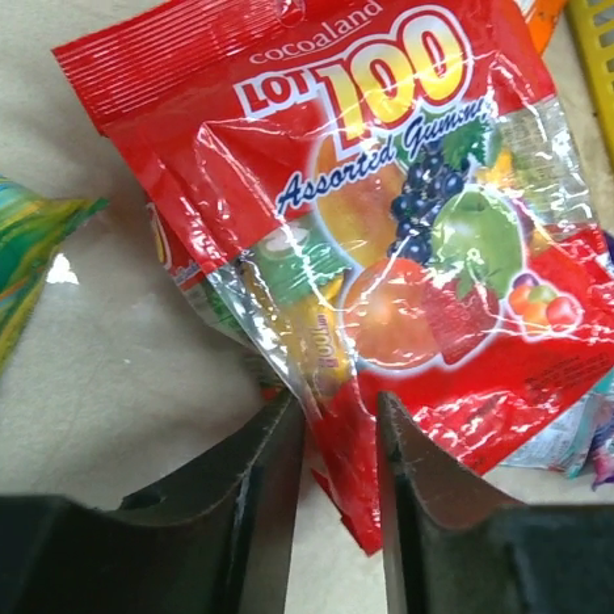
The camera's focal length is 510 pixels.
[request] The green candy bag at (1, 232) stays put; if you carried the red candy bag at (320, 150) there, would you move it right or left across the image?
1. left 2. right
[reply] 1
[request] So if the arm pushes the gripper 3 centimeters forward, do the fingertips end up past the red candy bag at (320, 150) or not?
1. Yes 2. No
[reply] 2
